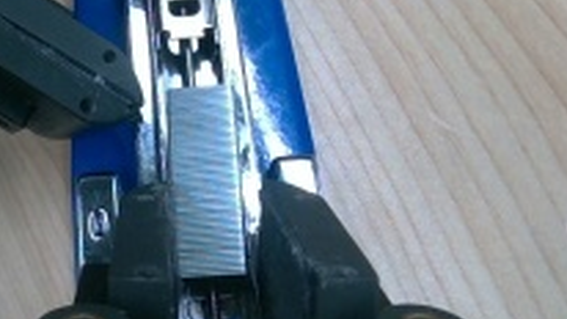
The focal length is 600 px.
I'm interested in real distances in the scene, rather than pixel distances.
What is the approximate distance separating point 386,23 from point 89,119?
8.9cm

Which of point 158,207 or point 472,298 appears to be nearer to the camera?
point 158,207

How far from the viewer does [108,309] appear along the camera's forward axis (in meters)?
0.062

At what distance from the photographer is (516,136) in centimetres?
16.4

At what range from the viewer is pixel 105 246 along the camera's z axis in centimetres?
11.3

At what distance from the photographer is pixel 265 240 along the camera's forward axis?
3.46 inches

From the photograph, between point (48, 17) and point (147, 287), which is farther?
point (48, 17)

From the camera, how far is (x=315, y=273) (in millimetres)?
70

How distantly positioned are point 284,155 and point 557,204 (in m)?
0.072

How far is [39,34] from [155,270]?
0.205 ft

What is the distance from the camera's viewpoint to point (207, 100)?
9.8cm

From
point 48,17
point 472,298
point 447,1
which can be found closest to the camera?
point 48,17

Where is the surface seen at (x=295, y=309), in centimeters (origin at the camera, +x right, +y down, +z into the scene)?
(0.1, 1.8, 7.4)

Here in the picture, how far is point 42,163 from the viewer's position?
14.1 centimetres

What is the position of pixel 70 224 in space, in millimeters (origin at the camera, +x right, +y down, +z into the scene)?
(-51, 15, 138)

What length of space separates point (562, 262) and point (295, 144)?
0.233ft

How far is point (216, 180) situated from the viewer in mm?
96

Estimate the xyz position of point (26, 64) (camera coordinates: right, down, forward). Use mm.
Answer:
(-47, -18, 104)

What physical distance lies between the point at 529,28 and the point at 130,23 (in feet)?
0.347

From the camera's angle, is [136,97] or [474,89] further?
[474,89]

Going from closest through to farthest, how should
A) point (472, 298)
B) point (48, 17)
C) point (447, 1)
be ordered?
point (48, 17), point (472, 298), point (447, 1)

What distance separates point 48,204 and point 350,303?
0.093 metres

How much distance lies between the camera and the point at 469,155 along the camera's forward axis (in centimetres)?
16.0
